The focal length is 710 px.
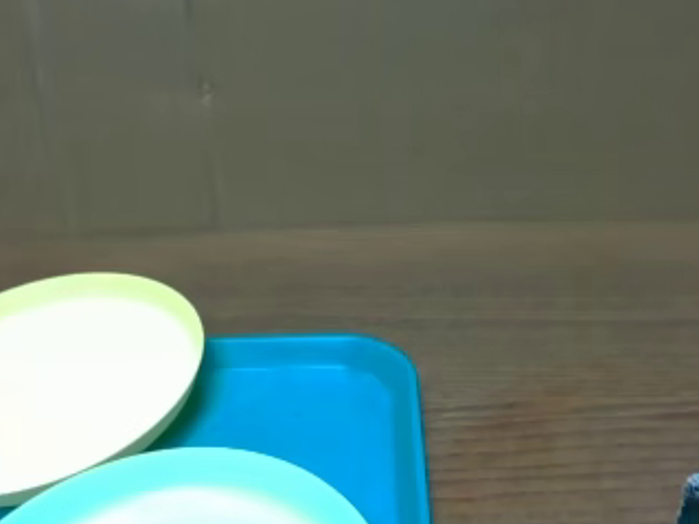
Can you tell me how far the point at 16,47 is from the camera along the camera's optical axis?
0.599 meters

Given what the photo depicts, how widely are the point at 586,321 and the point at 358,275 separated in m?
0.172

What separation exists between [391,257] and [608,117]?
0.214m

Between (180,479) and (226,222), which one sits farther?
(226,222)

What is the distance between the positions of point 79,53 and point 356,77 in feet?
0.779

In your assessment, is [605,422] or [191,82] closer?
[605,422]

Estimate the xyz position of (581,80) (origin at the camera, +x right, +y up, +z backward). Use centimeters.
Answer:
(18.8, 14.7, -57.7)

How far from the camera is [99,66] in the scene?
0.601 meters

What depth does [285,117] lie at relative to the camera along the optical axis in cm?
60.8

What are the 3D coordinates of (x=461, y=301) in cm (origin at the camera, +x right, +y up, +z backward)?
(7.9, -2.8, -50.9)

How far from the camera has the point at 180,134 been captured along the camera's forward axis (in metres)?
0.622

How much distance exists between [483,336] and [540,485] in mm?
134

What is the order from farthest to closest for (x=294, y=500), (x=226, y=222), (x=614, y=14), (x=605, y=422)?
1. (x=226, y=222)
2. (x=614, y=14)
3. (x=605, y=422)
4. (x=294, y=500)

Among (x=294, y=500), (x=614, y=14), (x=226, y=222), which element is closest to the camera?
(x=294, y=500)

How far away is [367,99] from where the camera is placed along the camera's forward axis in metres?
0.596

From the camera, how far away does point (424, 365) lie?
44.2cm

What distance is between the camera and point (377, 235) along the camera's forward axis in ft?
2.031

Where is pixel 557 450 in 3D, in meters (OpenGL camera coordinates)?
(0.106, -0.096, -0.367)

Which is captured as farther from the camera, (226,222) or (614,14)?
(226,222)

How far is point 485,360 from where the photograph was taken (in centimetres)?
44.3

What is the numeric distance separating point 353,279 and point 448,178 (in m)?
0.140

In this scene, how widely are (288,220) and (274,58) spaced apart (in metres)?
0.145

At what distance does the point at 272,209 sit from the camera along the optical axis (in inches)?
25.38
